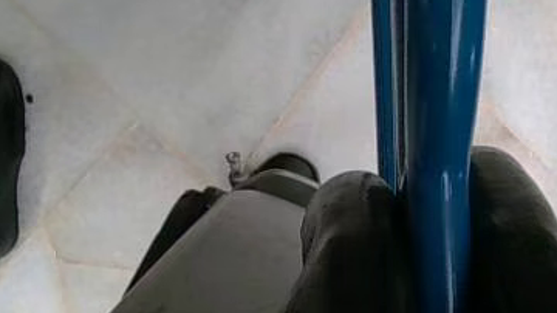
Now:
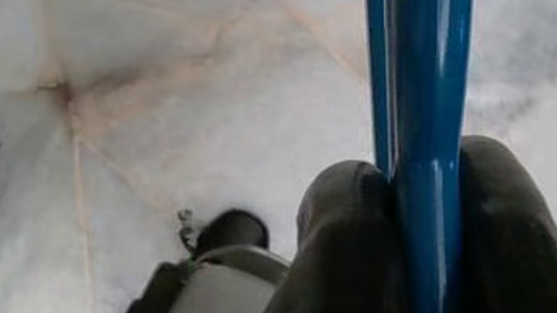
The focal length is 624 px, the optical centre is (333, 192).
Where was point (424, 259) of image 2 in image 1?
on the gripper
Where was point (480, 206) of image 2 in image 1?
on the gripper
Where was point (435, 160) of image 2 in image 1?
on the gripper
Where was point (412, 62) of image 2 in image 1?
on the gripper
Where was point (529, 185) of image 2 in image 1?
on the gripper
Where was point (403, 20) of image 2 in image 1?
on the gripper
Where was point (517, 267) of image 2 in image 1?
on the gripper
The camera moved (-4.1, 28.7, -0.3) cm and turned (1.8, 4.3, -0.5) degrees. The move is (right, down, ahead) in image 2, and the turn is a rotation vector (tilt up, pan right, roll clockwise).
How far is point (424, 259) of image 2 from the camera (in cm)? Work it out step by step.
Same point in image 1: it moves with the camera, so can't triangulate
Depth ~ 7.0 cm
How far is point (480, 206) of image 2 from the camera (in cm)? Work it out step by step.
Same point in image 1: it moves with the camera, so can't triangulate
Depth ~ 7.4 cm
